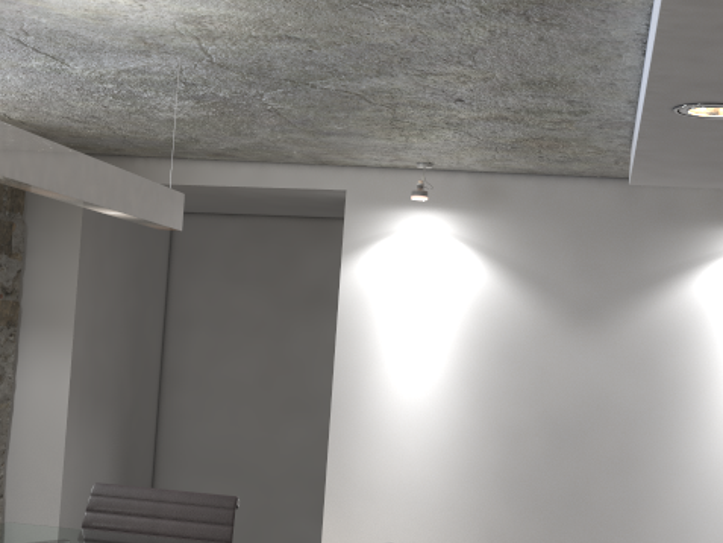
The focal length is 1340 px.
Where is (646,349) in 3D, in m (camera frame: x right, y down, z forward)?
(1.27, 0.35, 6.01)

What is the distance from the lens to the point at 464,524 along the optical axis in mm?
6098

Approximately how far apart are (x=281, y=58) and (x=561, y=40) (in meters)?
0.89

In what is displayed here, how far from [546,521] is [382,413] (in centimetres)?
89

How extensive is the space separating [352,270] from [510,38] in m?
2.83

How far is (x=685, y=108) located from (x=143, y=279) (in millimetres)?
4398

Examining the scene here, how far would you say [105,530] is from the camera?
4097 millimetres

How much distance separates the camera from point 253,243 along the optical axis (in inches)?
306

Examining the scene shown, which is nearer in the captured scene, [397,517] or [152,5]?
[152,5]

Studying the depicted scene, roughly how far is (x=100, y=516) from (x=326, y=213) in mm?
3553

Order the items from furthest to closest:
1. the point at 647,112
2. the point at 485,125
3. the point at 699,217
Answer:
the point at 699,217
the point at 485,125
the point at 647,112

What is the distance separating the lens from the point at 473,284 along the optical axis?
6.16 metres

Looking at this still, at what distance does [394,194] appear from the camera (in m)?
6.25

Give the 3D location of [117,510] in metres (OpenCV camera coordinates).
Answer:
(-0.75, 0.73, 4.11)

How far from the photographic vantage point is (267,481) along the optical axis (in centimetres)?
766

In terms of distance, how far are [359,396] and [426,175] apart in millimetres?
1070

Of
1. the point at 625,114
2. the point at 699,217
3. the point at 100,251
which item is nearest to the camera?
the point at 625,114

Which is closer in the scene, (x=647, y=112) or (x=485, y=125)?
(x=647, y=112)

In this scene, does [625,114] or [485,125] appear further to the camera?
[485,125]

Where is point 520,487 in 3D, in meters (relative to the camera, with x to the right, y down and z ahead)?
(0.72, 0.98, 6.06)

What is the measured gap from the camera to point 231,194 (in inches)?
266

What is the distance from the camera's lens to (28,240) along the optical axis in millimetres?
6553

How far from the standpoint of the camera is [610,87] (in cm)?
407
